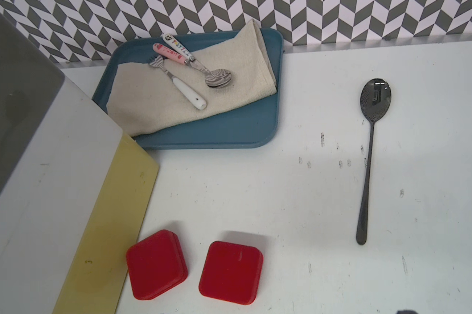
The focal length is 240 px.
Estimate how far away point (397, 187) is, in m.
0.294
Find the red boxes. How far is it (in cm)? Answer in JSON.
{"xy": [230, 272], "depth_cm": 26.1}
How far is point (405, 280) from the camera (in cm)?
25.3
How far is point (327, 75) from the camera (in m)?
0.381
